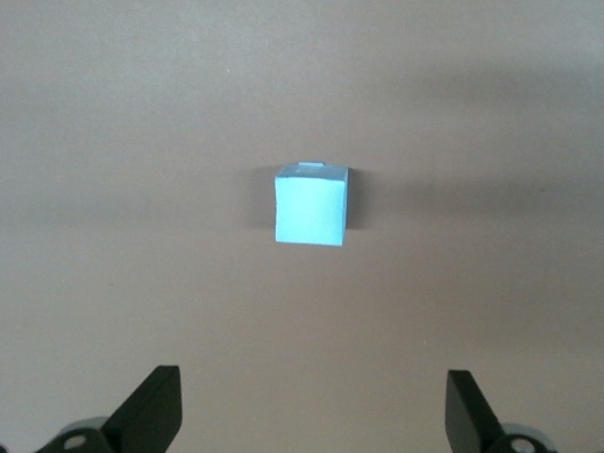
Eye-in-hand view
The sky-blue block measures 6.1 cm across.
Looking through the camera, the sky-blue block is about 38.5 cm away.
